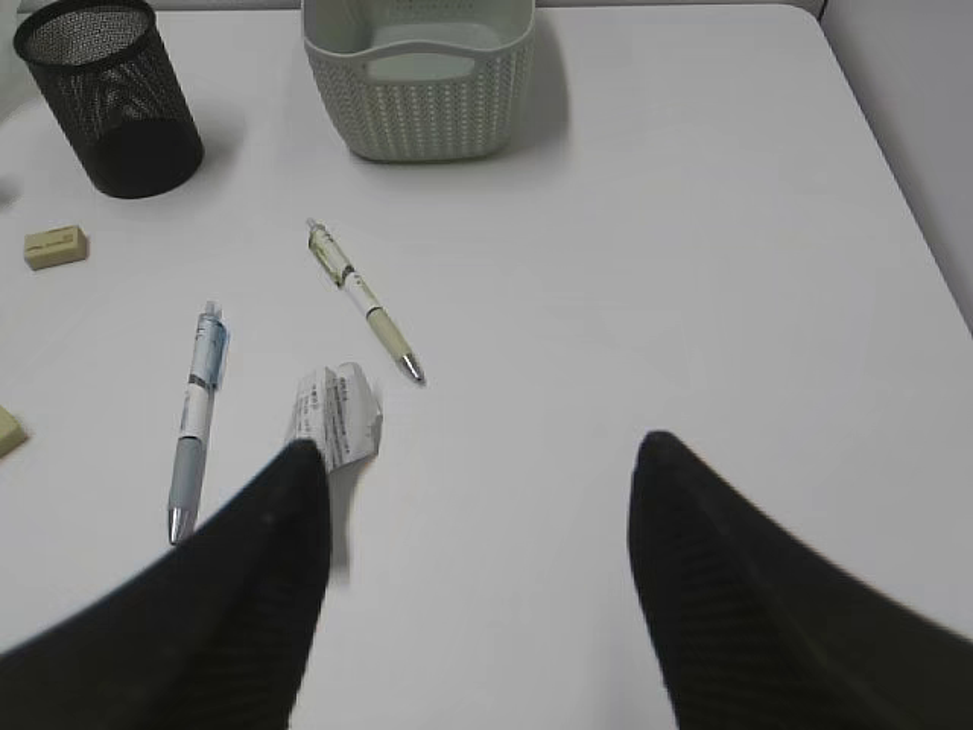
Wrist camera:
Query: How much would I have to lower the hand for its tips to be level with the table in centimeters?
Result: 22.5 cm
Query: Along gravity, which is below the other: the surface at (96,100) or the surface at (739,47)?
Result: the surface at (739,47)
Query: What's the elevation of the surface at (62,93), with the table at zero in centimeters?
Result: 8.2 cm
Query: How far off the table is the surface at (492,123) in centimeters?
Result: 3.4 cm
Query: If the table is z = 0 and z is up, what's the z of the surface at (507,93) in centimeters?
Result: 5.5 cm
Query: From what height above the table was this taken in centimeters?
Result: 33.6 cm
